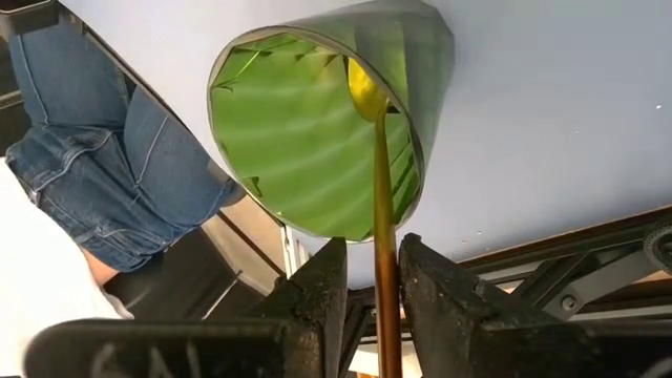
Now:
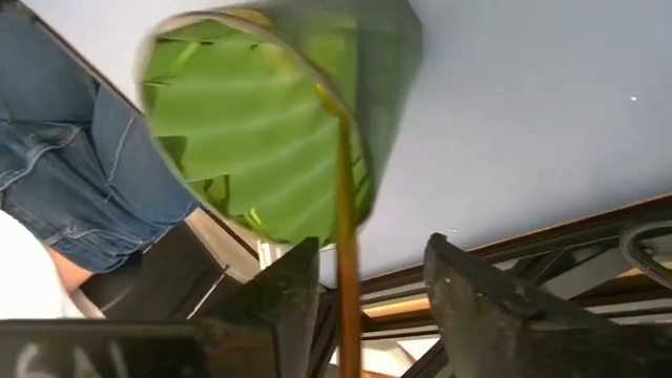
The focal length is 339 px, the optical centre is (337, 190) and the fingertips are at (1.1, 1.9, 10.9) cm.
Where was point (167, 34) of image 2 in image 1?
[243, 44]
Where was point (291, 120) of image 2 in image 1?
[329, 124]
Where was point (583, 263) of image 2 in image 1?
[607, 264]
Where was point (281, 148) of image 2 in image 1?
[320, 151]
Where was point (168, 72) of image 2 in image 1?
[233, 78]
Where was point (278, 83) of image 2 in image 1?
[319, 90]
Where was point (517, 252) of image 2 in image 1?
[540, 254]
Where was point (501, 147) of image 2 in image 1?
[529, 152]
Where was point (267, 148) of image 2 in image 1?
[306, 151]
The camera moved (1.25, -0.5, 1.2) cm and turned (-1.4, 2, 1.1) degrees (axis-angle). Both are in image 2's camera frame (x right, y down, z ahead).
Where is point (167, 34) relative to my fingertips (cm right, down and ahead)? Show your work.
In image 1: (243, 44)
Lens distortion: small
With the camera's turn undone = (243, 44) rotated by (1.4, -2, -1.1) degrees = (226, 34)
Shift in x = 226 - 167 = 59 px
Pixels from centre = 226 - 337 = -111 px
Depth = (focal length × move right - pixels from centre × move ahead) / shift = (339 × 1.25 - (-111) × 1.2) / 59 = (423.75 - (-133.2)) / 59 = 556.95 / 59 = 9.4 cm
Right of the camera = (x - centre x) × depth / focal length = (167 - 337) × 9.4 / 339 = -4.7 cm
Down from the camera = (y - centre y) × depth / focal length = (34 - 190) × 9.4 / 339 = -4.3 cm
Offset = (right, down, depth) - fingertips = (-4.7, -4.3, 9.4) - (1.1, 1.9, 10.9) = (-5.8, -6.2, -1.5) cm
Between the fingers? no
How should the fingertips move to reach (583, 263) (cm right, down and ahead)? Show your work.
In image 1: (607, 264)
Lens distortion: small
With the camera's turn undone = (607, 264) rotated by (1.4, -2, -1.1) degrees = (588, 249)
Shift in y = 249 - 263 = -14 px
Pixels from centre = 249 - 190 = 59 px
Depth = (focal length × move down - pixels from centre × move ahead) / shift = (339 × (-0.5) - 59 × 1.2) / (-14) = (-169.5 - 70.8) / (-14) = -240.3 / (-14) = 17.2 cm
Right of the camera = (x - centre x) × depth / focal length = (583 - 337) × 17.2 / 339 = 12.5 cm
Down from the camera = (y - centre y) × depth / focal length = (263 - 190) × 17.2 / 339 = 3.7 cm
Offset = (right, down, depth) - fingertips = (12.5, 3.7, 17.2) - (1.1, 1.9, 10.9) = (11.4, 1.8, 6.3) cm
Between the fingers? no
